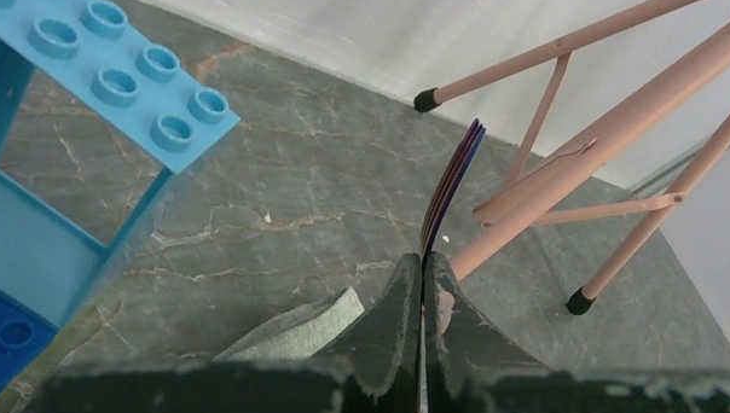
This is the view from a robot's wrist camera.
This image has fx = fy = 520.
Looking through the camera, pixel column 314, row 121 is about 0.38 m away.
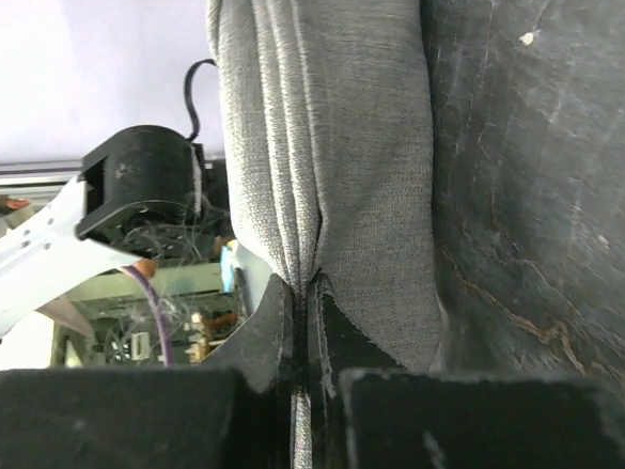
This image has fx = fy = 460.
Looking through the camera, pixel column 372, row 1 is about 0.16 m away.
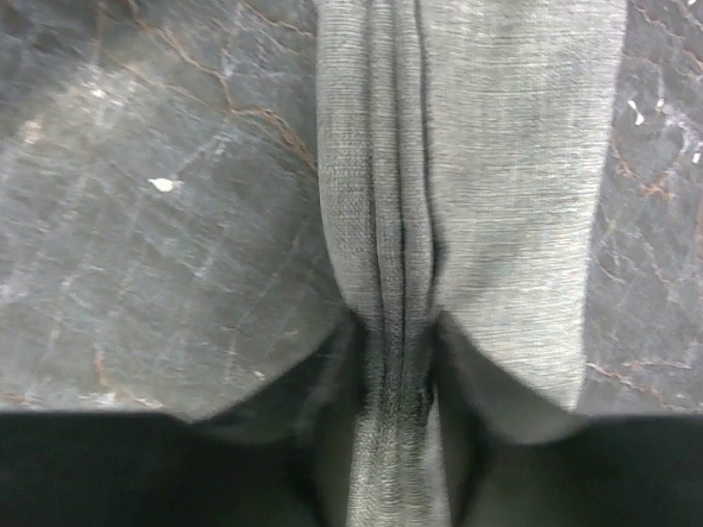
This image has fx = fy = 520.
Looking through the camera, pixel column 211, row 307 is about 0.14 m away.
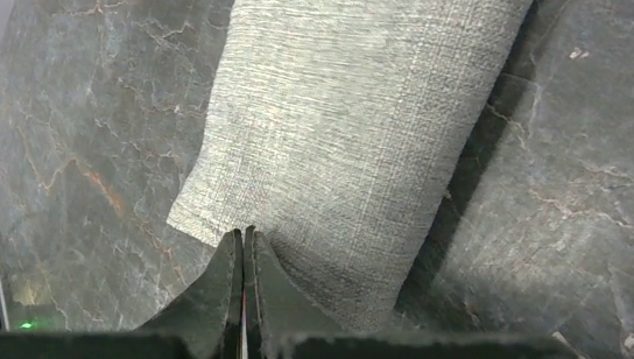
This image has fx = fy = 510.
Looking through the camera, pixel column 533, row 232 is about 0.12 m away.
